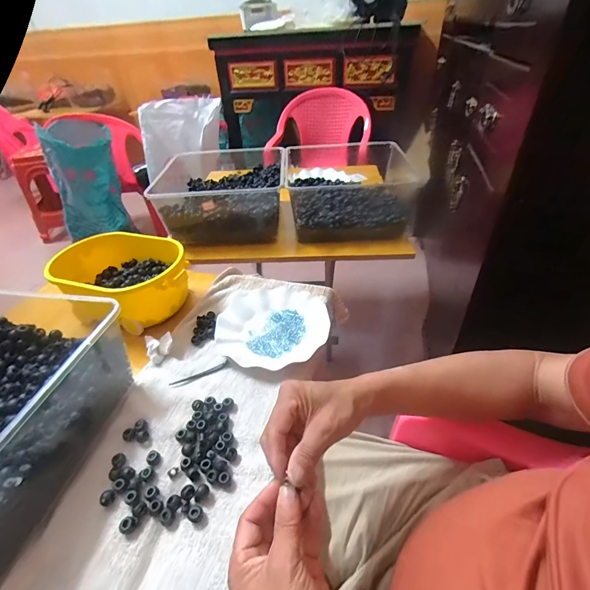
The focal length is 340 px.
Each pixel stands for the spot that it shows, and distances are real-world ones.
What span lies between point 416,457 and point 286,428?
22.3 cm

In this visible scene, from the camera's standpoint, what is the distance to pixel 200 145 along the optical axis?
1603 millimetres

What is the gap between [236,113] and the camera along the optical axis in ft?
5.909

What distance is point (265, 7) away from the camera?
1700 mm

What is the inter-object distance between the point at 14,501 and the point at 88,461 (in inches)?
3.43

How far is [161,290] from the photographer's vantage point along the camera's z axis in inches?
21.73

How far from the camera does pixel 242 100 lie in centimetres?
174.4

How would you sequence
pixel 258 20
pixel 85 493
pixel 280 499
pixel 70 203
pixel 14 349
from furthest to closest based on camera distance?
pixel 258 20, pixel 70 203, pixel 14 349, pixel 85 493, pixel 280 499

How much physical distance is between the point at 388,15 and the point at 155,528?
190.9 cm

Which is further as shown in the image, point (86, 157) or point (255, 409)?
point (86, 157)

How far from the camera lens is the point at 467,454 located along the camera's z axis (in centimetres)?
43.6

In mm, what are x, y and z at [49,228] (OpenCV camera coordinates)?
(-1390, -376, 1931)

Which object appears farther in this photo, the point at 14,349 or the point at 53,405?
the point at 14,349

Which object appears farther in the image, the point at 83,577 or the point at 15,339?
the point at 15,339

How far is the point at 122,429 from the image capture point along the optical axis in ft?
1.440

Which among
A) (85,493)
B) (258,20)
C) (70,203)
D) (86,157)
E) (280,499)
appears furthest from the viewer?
(258,20)

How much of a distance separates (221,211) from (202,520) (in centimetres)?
59.3

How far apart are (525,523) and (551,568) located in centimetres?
3.9

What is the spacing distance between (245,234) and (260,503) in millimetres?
685

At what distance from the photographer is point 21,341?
467 mm

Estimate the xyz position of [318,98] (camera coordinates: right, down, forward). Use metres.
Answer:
(0.115, -0.943, 1.638)

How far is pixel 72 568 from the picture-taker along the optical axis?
33.1 centimetres

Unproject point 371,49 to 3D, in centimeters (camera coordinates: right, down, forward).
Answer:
(32.7, -104.7, 145.4)
